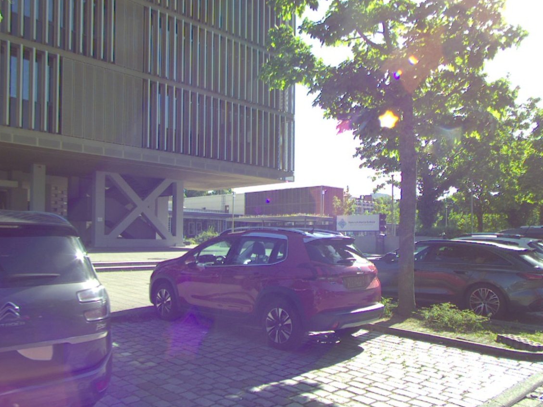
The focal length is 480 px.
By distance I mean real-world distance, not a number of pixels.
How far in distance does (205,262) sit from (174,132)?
1922cm

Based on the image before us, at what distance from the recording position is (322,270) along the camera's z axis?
239 inches

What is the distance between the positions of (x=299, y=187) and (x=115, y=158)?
162 feet

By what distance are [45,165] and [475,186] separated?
94.9 feet

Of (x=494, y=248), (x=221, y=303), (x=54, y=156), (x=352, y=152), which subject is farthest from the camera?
(x=352, y=152)

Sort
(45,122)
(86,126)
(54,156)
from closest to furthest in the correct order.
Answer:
1. (45,122)
2. (86,126)
3. (54,156)

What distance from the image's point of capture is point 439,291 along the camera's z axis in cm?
981

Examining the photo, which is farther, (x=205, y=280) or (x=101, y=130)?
(x=101, y=130)

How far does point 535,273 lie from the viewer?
29.0 ft

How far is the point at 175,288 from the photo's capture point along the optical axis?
772 centimetres

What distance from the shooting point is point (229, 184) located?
36.6 meters

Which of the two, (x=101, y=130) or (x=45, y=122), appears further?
(x=101, y=130)

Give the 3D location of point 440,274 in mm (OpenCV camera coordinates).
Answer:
(3316, 1375, 9775)

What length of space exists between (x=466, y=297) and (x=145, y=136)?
18.9 metres

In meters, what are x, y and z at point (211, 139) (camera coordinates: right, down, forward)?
(-3.52, -3.54, 27.48)

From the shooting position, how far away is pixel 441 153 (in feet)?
83.5

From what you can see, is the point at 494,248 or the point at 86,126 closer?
the point at 494,248

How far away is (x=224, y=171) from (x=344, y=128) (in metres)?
21.5

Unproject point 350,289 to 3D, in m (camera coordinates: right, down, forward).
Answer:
(1.00, 1.06, 6.15)

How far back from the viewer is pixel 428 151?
81.4ft

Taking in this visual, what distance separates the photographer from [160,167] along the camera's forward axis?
2797cm

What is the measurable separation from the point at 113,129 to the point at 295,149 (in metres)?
13.7

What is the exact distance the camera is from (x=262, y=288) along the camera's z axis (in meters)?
6.42
